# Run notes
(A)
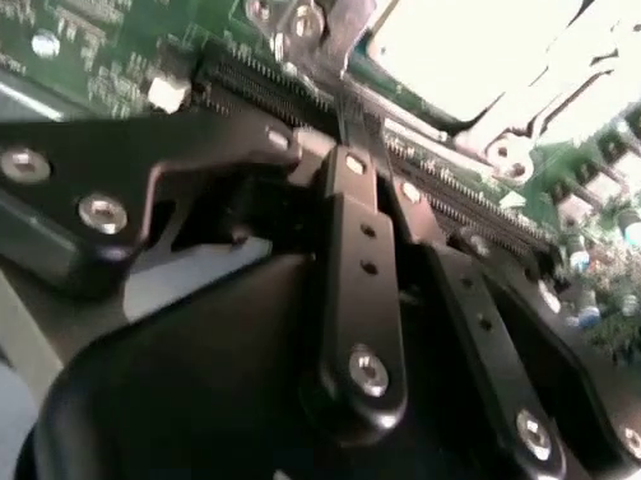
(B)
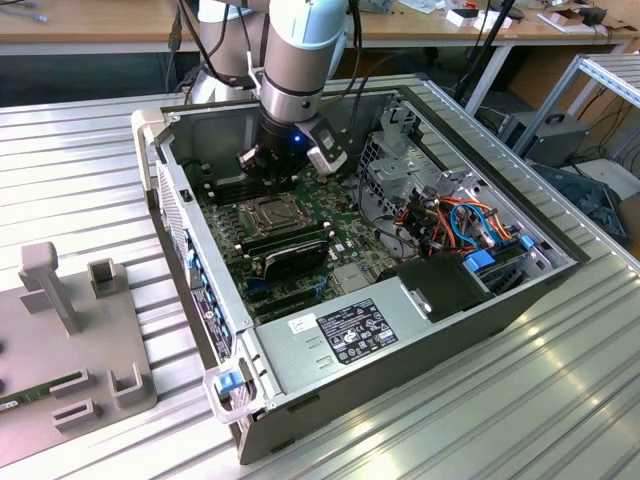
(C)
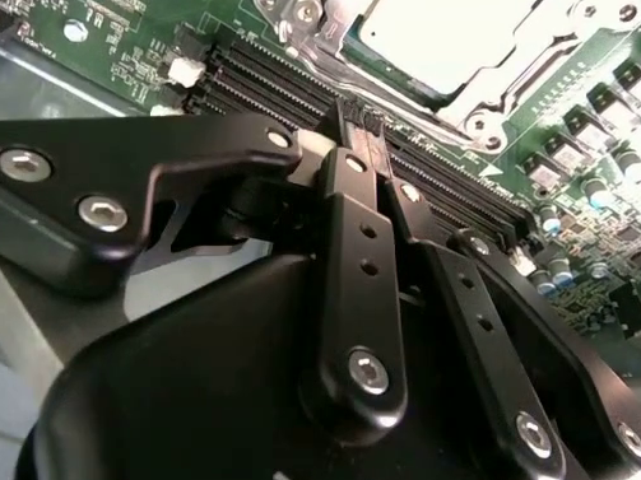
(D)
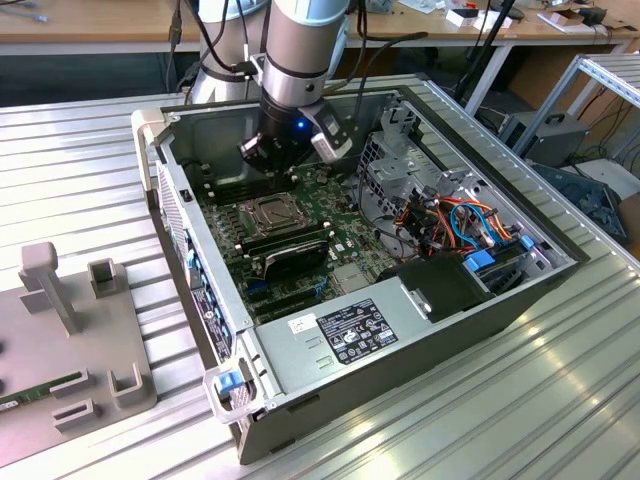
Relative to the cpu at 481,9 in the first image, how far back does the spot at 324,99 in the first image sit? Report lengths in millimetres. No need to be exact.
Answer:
30
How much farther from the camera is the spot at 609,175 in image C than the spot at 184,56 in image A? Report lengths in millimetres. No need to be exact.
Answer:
58
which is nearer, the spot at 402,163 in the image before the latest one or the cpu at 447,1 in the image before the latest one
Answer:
cpu at 447,1 in the image before the latest one
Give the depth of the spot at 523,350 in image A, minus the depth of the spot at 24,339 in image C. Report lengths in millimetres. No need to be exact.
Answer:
41
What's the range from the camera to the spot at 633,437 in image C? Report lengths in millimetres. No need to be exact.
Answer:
92
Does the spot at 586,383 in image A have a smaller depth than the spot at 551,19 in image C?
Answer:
Yep
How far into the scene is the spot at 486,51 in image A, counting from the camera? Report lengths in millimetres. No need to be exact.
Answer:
133
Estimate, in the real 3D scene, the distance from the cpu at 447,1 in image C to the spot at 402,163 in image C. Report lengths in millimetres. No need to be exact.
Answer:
63
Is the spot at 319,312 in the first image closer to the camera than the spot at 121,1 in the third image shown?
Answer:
Yep
